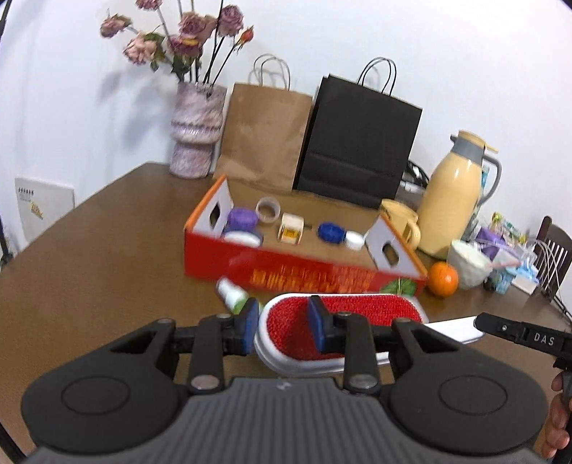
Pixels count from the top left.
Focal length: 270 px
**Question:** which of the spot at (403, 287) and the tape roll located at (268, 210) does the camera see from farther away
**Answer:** Between the spot at (403, 287) and the tape roll located at (268, 210), the object deeper in the scene is the tape roll located at (268, 210).

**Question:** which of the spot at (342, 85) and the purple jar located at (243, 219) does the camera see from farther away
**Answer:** Between the spot at (342, 85) and the purple jar located at (243, 219), the object deeper in the scene is the spot at (342, 85).

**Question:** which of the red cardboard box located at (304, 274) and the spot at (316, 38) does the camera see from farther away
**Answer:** Between the red cardboard box located at (304, 274) and the spot at (316, 38), the object deeper in the scene is the spot at (316, 38).

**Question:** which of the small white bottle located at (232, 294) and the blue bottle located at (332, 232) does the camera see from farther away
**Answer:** Between the small white bottle located at (232, 294) and the blue bottle located at (332, 232), the object deeper in the scene is the blue bottle.

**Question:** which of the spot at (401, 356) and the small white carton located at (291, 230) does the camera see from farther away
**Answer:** Between the spot at (401, 356) and the small white carton located at (291, 230), the object deeper in the scene is the small white carton located at (291, 230).

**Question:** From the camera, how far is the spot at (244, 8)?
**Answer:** Seen from the camera, the spot at (244, 8) lies at a depth of 21.0 in.

